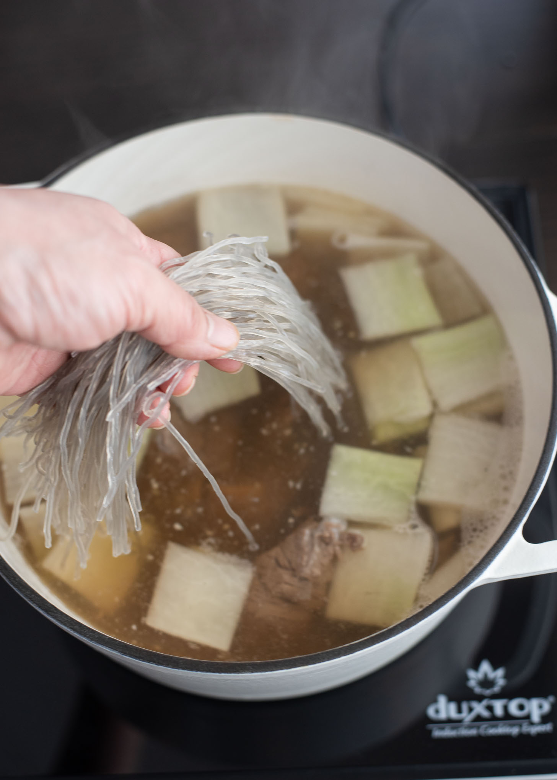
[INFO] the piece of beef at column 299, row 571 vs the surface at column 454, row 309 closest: piece of beef at column 299, row 571
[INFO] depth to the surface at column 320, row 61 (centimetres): 55
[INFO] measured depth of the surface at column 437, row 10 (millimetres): 564
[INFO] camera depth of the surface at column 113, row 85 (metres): 0.56
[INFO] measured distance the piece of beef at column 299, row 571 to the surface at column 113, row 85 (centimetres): 32
